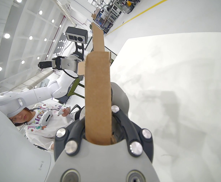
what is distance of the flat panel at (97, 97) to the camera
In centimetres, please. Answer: 7.4 cm
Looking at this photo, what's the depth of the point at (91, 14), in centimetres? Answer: 396.6 cm
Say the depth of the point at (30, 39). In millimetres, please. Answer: 3906 mm
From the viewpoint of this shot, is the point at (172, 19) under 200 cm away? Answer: Yes
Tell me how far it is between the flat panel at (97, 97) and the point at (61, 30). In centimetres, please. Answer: 721.0 cm
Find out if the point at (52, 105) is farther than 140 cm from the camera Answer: No
